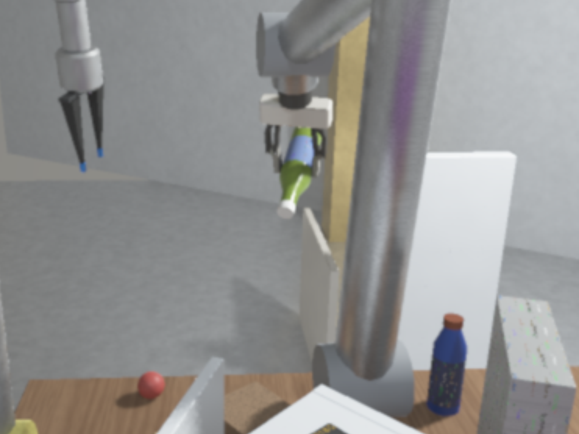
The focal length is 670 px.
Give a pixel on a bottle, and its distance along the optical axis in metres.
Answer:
(295,170), 1.245 metres

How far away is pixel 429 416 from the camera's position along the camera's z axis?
104.4 centimetres

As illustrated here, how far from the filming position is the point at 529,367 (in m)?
0.665

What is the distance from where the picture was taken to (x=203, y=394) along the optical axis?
0.677 m

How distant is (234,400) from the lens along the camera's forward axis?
935mm

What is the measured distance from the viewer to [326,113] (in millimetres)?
1157
